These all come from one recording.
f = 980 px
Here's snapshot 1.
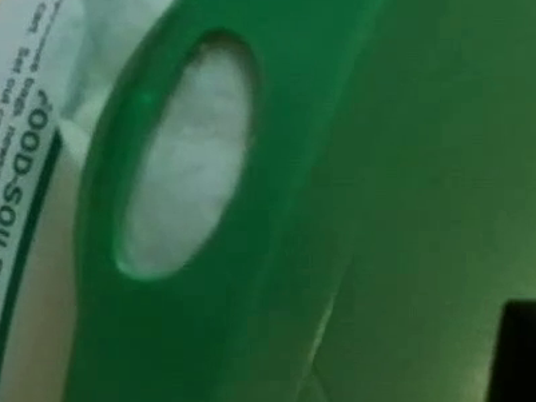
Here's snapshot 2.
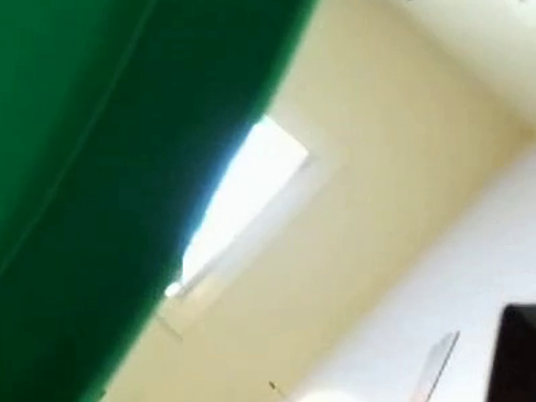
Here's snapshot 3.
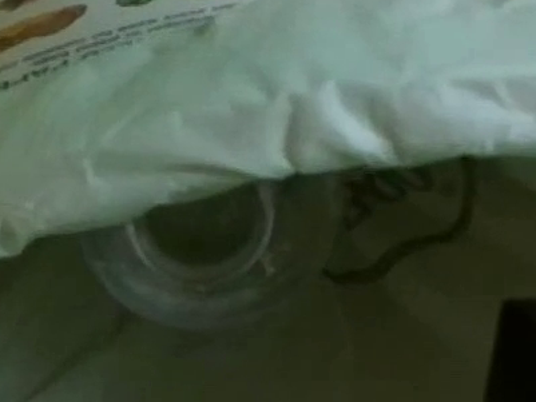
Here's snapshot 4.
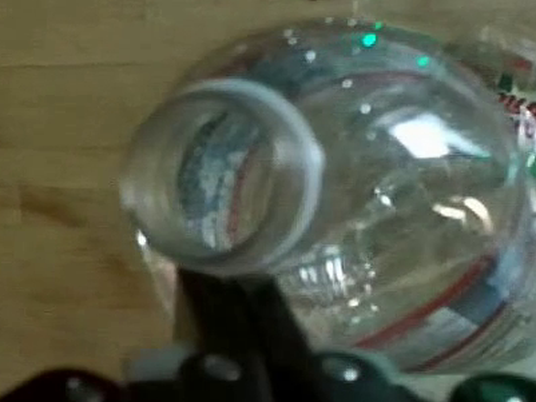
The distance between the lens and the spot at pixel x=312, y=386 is 5.1 inches.
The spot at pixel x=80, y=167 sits 21.7 inches from the camera.
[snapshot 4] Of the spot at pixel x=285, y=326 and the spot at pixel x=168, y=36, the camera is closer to the spot at pixel x=285, y=326.
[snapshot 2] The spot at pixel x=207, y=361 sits 170.6 inches from the camera.
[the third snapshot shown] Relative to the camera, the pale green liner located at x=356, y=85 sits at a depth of 6.6 inches.
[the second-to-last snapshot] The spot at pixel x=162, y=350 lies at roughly 13.0 inches from the camera.
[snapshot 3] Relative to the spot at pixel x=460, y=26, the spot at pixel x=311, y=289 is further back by 6.2 inches.
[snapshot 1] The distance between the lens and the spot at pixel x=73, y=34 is 8.3 inches.
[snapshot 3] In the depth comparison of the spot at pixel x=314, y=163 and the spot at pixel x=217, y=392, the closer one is the spot at pixel x=314, y=163.
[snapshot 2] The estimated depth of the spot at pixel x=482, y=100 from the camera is 187.7 inches.
